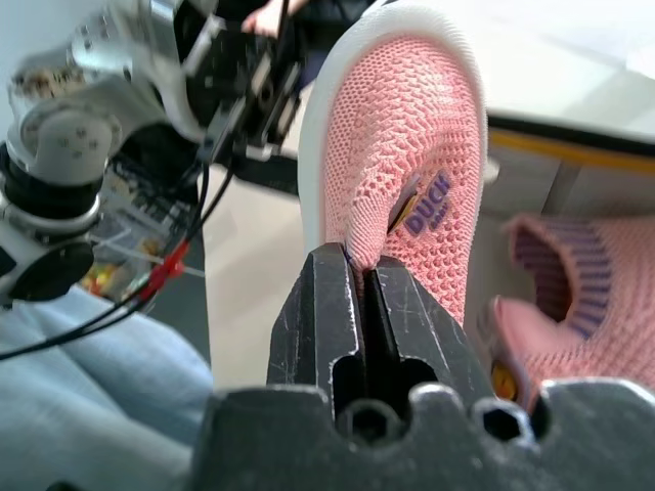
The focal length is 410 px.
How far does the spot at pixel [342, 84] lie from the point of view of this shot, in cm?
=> Somewhere near 10.9 cm.
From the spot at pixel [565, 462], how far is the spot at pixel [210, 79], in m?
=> They're about 0.202 m apart.
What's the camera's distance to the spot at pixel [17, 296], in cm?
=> About 29.9 cm.
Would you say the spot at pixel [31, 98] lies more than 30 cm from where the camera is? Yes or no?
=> no
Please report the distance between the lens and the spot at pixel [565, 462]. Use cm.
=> 4.1 cm, roughly.
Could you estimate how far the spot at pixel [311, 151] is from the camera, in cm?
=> The depth is 11.0 cm.
